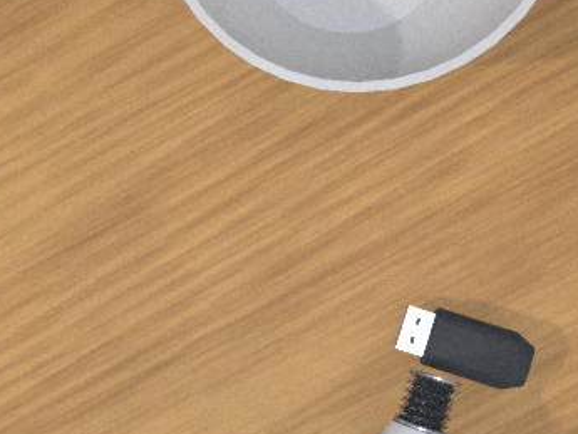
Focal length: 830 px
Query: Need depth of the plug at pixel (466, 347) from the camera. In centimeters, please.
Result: About 26.1 centimeters.
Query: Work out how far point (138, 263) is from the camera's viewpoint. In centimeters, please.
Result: It's about 27.3 centimeters away.
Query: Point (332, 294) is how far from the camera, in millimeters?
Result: Close to 273 millimeters.
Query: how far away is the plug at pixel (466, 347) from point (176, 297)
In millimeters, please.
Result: I get 94 millimeters.
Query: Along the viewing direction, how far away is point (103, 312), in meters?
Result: 0.271 meters.
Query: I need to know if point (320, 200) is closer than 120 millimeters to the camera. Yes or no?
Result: no
